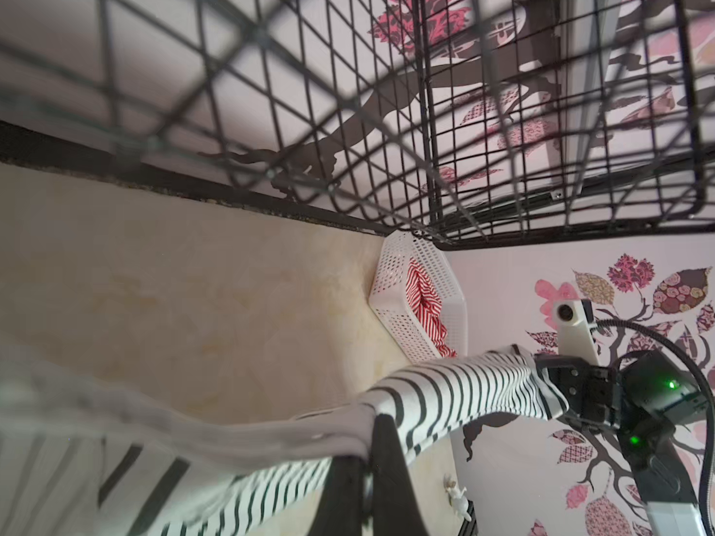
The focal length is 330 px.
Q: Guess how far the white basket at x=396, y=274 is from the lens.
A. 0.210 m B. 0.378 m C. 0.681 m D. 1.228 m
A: C
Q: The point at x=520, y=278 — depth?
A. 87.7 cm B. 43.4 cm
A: A
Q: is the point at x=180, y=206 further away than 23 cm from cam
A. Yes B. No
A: A
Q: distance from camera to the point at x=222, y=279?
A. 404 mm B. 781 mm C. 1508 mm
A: A
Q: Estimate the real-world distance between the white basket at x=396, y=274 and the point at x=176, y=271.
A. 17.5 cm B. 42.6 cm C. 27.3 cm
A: B
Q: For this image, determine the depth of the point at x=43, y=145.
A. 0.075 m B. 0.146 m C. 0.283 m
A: C
